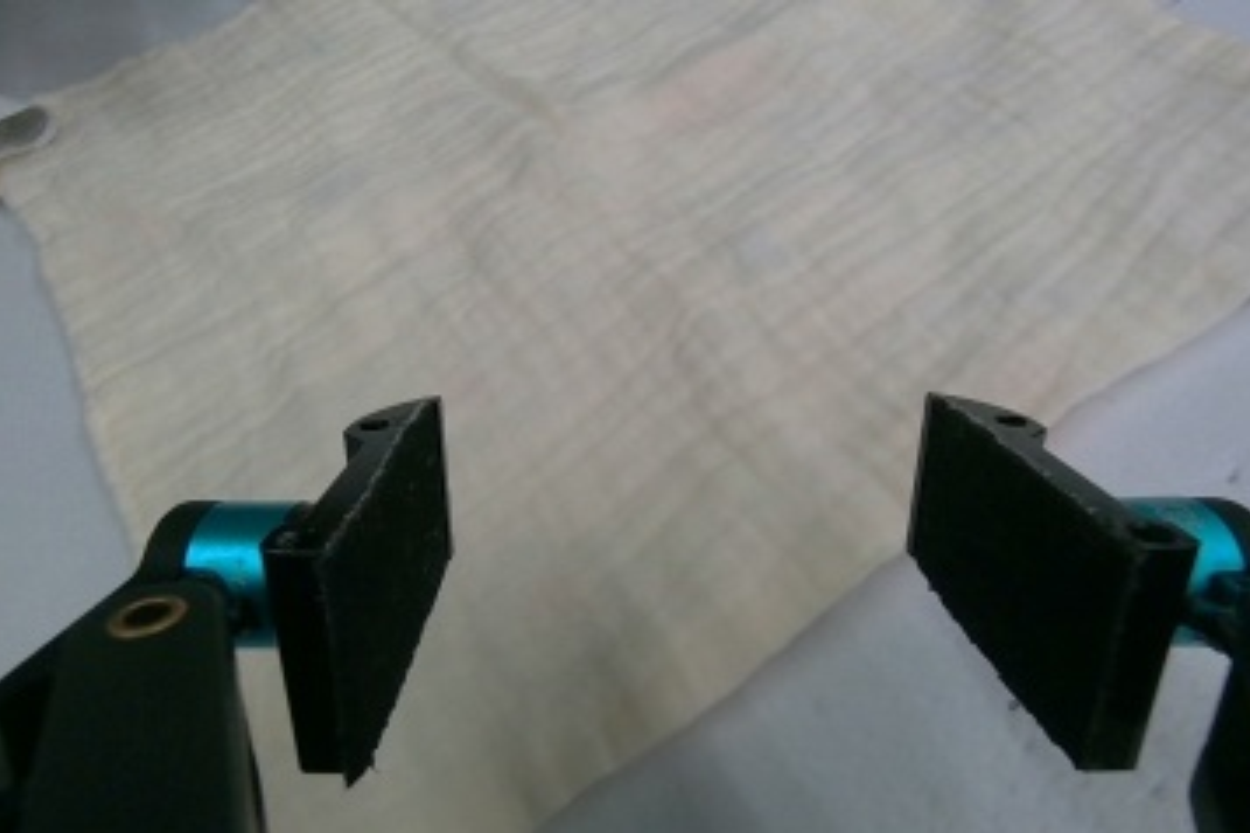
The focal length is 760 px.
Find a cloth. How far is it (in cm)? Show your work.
Position in the image: (677, 225)
Opposite edges: (134, 530), (1245, 48)
Size in the image = sqrt((1245 - 134)**2 + (530 - 48)**2) = 1211 px
Physical size ~ 29.3 cm
Depth = focal length * physical size / size in the image = 760 * 29.3 / 1211 = 18.4 cm
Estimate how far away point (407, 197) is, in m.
0.209
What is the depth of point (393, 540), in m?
0.083
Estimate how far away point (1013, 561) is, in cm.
8.0
